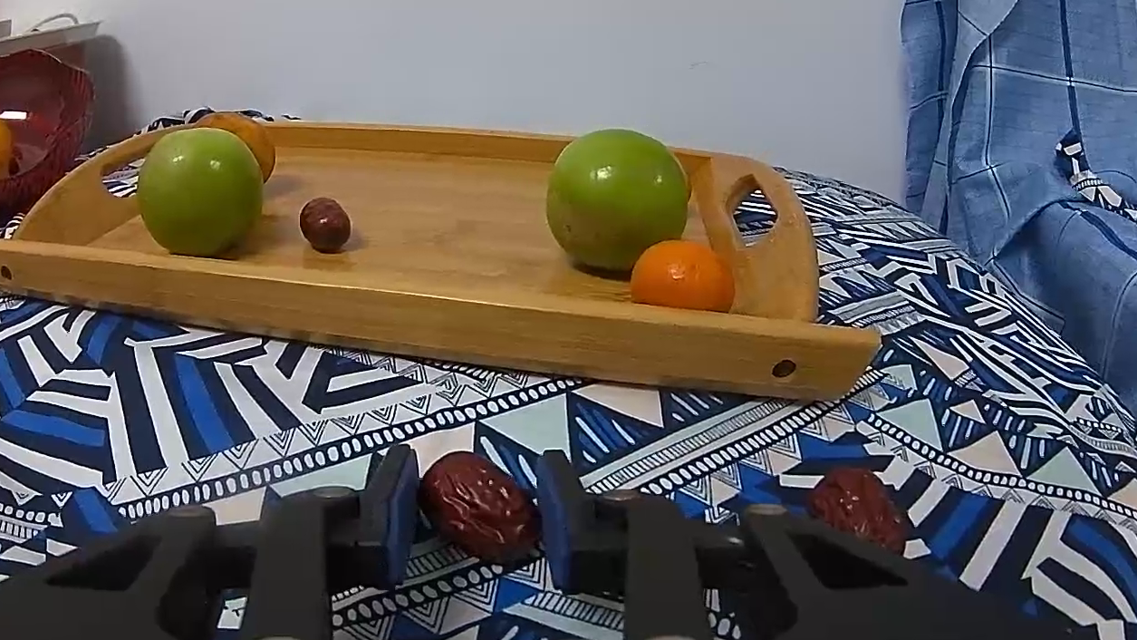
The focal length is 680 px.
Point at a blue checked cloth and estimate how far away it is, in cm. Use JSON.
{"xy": [1017, 44], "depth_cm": 44.2}
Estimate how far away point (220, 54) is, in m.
0.718
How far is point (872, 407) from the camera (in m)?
0.211
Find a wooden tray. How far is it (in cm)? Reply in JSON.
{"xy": [453, 266], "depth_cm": 28.1}
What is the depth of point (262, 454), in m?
0.186
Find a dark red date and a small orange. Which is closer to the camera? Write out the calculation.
Dark red date: at (468, 499), depth: about 13.1 cm
Small orange: at (679, 274), depth: about 21.5 cm
Compare the depths: 13.1 < 21.5
Closer: dark red date
